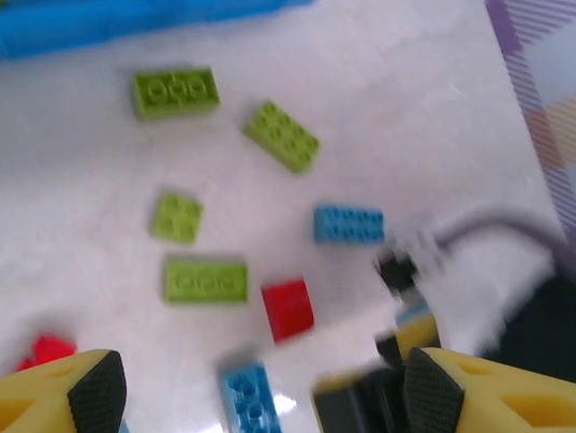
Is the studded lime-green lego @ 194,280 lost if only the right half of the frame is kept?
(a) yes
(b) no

(a)

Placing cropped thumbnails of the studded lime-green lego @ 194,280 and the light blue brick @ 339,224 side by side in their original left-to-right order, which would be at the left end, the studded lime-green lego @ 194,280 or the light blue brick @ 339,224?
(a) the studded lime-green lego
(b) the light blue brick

(a)

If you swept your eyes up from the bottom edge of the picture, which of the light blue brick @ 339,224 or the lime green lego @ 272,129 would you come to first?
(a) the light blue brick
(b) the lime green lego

(a)

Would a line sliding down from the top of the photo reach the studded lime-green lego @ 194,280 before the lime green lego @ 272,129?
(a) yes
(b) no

(b)

